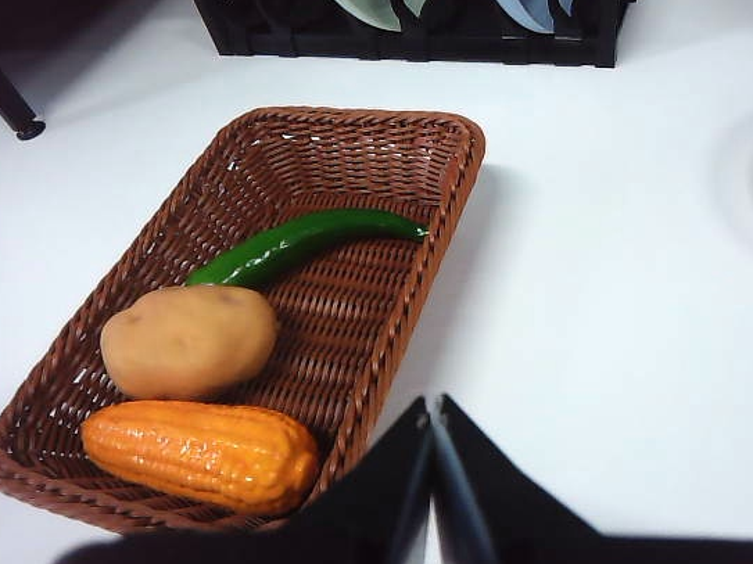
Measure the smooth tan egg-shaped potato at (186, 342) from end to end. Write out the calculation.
Physical size ~ 9.0 cm
Edges: (101, 342), (273, 342)
Apparent size = 273 - 101 = 172 px
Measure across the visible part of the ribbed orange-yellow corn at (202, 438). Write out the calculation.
Physical size ~ 4.3 cm
Edges: (187, 495), (211, 405)
Apparent size = sqrt((211 - 187)**2 + (495 - 405)**2) = 93 px
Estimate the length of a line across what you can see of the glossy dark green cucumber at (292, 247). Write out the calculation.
Physical size ~ 14.0 cm
Edges: (187, 277), (402, 216)
Apparent size = sqrt((402 - 187)**2 + (277 - 216)**2) = 223 px
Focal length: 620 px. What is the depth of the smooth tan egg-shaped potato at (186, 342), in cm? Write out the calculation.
Depth = focal length * physical size / apparent size = 620 * 9.0 / 172 = 32.4 cm
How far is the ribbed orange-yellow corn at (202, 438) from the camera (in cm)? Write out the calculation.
Depth = focal length * physical size / apparent size = 620 * 4.3 / 93 = 28.7 cm
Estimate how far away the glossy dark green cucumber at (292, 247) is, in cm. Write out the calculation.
Depth = focal length * physical size / apparent size = 620 * 14.0 / 223 = 38.9 cm
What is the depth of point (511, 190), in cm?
45.7
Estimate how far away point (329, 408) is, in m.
0.349
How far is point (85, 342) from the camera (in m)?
0.358
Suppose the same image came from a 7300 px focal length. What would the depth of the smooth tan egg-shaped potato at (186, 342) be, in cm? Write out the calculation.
Depth = focal length * physical size / apparent size = 7300 * 9.0 / 172 = 382.0 cm
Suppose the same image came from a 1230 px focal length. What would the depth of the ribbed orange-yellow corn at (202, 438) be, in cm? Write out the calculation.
Depth = focal length * physical size / apparent size = 1230 * 4.3 / 93 = 56.9 cm
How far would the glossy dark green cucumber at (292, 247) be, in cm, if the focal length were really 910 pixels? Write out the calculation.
Depth = focal length * physical size / apparent size = 910 * 14.0 / 223 = 57.1 cm
